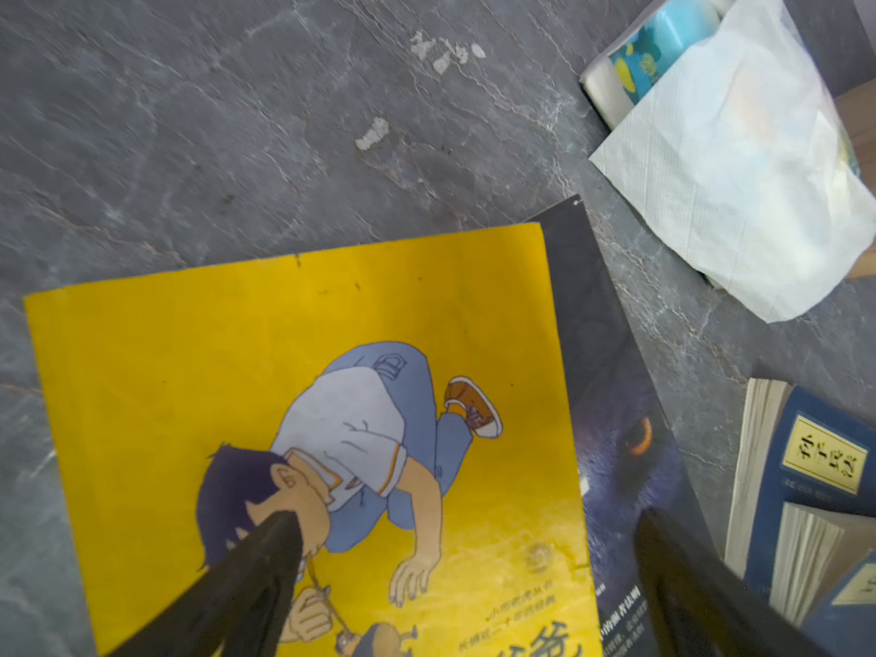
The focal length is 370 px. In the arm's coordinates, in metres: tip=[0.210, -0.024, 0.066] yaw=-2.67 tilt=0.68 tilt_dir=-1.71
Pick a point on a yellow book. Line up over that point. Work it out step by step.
Yellow book: pixel (326, 341)
Where the gripper would land: (420, 500)
Error right in the picture ~ -0.029 m
Error up in the picture ~ 0.047 m
Picture right, in the arm's axes = (cos(yaw), sin(yaw)) = (cos(-2.67), sin(-2.67)) = (-0.891, -0.454)
Picture up, in the arm's axes = (-sin(yaw), cos(yaw)) = (0.454, -0.891)
Move = error right * picture right + error up * picture up = -0.029 * (-0.891, -0.454) + 0.047 * (0.454, -0.891) = (0.047, -0.029) m
Goal = tip + move = (0.210, -0.024) + (0.047, -0.029) = (0.257, -0.053) m
Distance to move = sqrt(0.047**2 + (-0.029)**2) = 0.055 m
Lined up before moving (within 0.02 m)? 0.055 >= 0.02, so no
